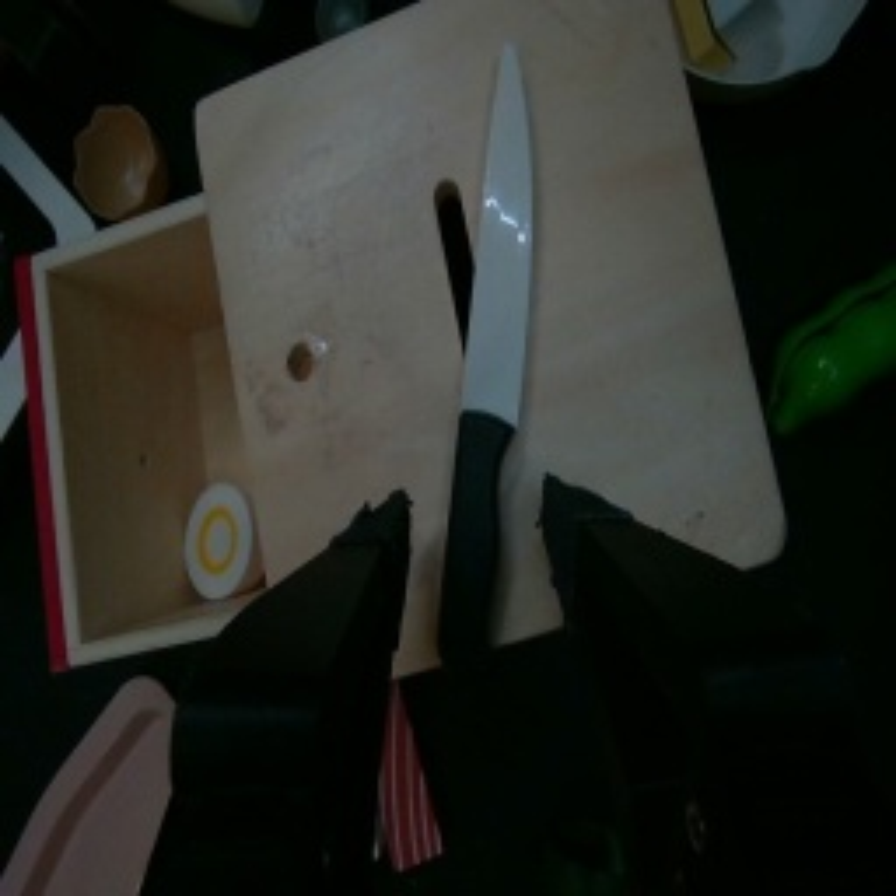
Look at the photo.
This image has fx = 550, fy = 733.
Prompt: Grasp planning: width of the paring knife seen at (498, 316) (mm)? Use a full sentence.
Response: The physical width of the paring knife seen at (498, 316) comes out to 17 mm.

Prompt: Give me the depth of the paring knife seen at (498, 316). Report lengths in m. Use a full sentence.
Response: The paring knife seen at (498, 316) appears at a camera distance of 0.155 m.

